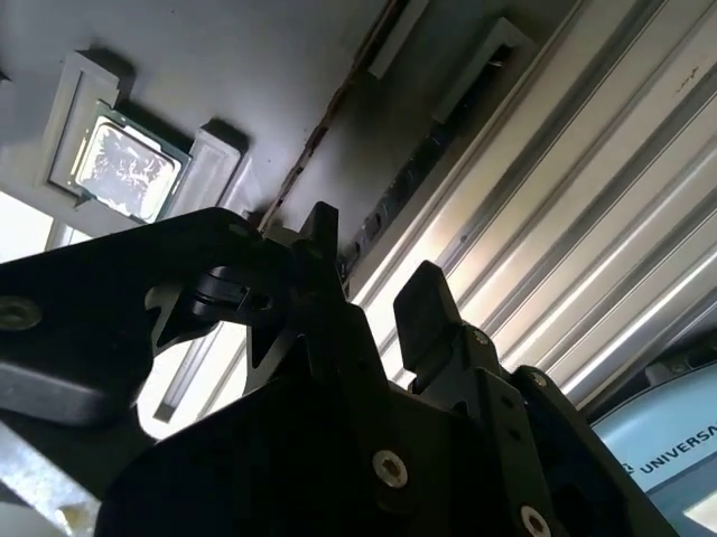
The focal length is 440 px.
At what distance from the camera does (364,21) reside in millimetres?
151

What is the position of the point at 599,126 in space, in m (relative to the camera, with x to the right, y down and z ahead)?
(0.096, -0.056, 0.175)

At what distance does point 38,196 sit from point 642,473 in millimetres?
309

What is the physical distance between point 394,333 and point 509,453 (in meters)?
0.15

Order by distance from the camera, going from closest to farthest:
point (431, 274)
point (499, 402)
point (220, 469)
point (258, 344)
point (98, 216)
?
1. point (220, 469)
2. point (499, 402)
3. point (258, 344)
4. point (431, 274)
5. point (98, 216)

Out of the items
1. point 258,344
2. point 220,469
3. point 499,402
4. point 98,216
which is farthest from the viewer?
point 98,216

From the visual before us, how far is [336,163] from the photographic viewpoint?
17.5cm

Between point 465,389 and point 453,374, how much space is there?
11mm

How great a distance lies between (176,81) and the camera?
0.530 feet

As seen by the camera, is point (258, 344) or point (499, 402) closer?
point (499, 402)

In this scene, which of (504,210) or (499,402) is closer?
(499,402)

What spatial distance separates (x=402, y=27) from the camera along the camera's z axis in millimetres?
136

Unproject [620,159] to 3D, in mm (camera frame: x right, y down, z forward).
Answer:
(108, -45, 181)

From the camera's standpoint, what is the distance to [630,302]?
0.21 meters

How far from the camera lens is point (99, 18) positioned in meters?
0.15

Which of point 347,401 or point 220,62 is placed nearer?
point 347,401

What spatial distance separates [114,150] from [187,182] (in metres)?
0.03

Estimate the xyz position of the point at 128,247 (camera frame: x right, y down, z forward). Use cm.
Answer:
(-4.5, -0.4, 8.7)

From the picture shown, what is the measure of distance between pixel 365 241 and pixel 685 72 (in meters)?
0.14

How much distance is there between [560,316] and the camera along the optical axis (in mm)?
217

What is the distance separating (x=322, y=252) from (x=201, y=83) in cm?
9.0

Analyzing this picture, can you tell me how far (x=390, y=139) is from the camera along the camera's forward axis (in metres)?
0.17

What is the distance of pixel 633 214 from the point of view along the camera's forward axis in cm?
19.2
